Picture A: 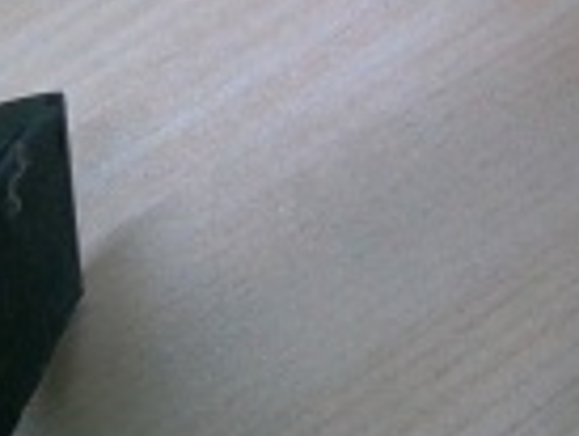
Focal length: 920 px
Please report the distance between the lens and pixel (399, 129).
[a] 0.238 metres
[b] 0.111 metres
b

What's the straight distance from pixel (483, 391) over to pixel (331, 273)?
0.021 metres

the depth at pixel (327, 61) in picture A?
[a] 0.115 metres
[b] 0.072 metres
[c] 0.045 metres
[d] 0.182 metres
a

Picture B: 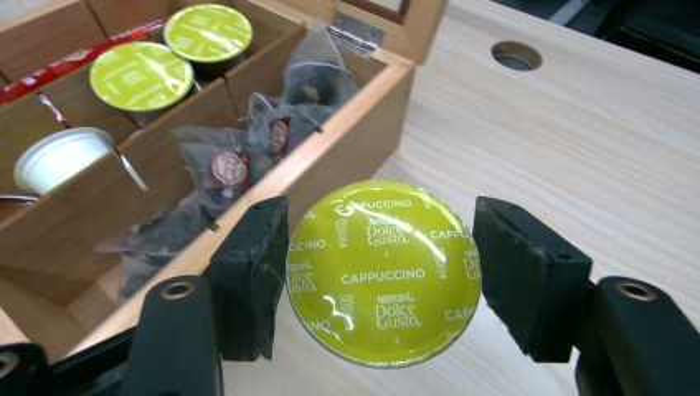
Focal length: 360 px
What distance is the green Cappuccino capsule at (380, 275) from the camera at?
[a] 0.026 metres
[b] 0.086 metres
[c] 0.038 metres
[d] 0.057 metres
b

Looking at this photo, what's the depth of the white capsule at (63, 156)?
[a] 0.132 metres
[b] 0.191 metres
b

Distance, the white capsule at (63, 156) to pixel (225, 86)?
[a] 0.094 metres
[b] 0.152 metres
a

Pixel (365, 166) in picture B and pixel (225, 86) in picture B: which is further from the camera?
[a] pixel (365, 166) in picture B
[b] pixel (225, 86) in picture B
a

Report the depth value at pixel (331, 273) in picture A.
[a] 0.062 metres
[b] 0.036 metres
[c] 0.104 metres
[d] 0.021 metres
c

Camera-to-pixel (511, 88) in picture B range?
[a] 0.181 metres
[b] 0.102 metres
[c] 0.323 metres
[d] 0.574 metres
c

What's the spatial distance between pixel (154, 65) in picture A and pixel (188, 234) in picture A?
0.023 metres

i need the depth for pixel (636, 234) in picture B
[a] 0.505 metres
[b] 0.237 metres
b

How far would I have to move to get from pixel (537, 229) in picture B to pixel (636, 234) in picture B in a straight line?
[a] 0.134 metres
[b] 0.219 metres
b

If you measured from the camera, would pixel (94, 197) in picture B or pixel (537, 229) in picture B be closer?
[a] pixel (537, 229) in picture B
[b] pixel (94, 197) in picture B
a

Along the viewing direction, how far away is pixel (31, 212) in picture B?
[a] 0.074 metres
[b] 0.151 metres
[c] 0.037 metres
b

